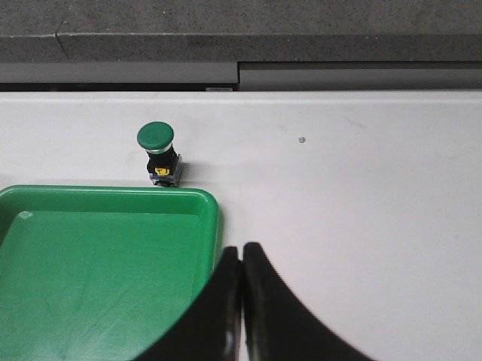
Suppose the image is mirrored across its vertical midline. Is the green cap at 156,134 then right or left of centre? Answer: right
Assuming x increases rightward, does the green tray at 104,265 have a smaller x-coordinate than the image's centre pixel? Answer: yes
